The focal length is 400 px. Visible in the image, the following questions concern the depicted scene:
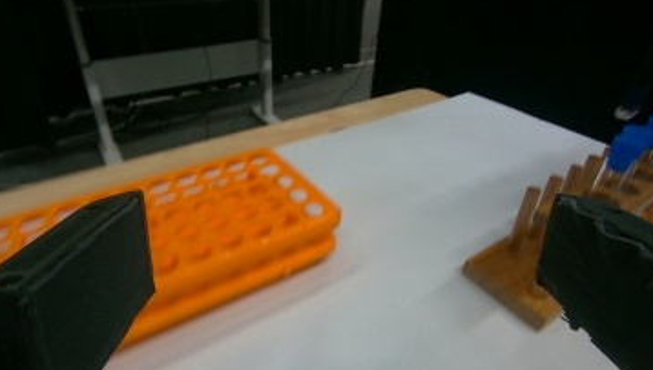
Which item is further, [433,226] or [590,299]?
[433,226]

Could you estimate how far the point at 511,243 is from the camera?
0.324 metres

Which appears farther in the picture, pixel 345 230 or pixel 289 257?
pixel 345 230

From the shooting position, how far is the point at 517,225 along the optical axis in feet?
1.037

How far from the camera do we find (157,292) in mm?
235

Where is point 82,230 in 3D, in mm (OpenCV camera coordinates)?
(-43, 8, 68)

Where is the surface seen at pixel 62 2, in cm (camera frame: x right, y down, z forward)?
(-90.5, -62.7, 131.7)

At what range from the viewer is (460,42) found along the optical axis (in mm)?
1339

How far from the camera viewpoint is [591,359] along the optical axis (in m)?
0.265

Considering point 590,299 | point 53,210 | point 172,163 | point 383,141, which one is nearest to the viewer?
point 590,299

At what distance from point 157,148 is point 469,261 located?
5.449 ft

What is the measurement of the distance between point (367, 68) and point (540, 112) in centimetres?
185.4

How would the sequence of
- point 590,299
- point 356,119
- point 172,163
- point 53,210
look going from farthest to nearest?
1. point 356,119
2. point 172,163
3. point 53,210
4. point 590,299

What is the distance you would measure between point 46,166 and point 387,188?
5.479ft

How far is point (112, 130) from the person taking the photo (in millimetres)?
1828

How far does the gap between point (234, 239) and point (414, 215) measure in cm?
18.6

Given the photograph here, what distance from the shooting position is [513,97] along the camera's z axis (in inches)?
46.01

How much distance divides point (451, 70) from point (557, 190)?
47.99 inches

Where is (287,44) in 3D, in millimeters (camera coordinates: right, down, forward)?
(-240, -851, 2407)

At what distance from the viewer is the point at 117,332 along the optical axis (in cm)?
7.4

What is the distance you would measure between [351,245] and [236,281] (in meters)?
0.111

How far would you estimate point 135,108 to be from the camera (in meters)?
1.999

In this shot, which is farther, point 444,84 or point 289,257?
point 444,84
